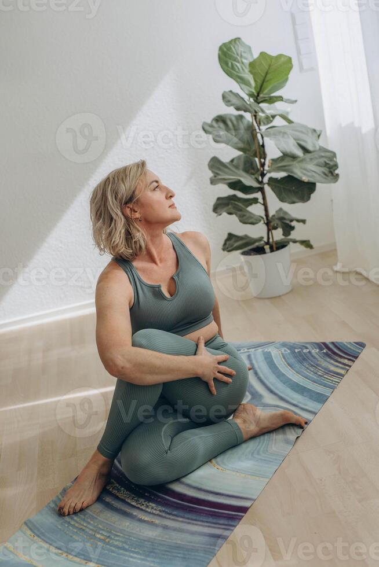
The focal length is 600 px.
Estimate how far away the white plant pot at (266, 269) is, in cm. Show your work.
Endpoints: (267, 252), (267, 298)
Real size ≈ 23.5 cm
Size in pixels = 298 − 252 = 46 px
Distance from the camera = focal length × real size ÷ size in pixels = 600 × 23.5 ÷ 46 = 306.5 cm
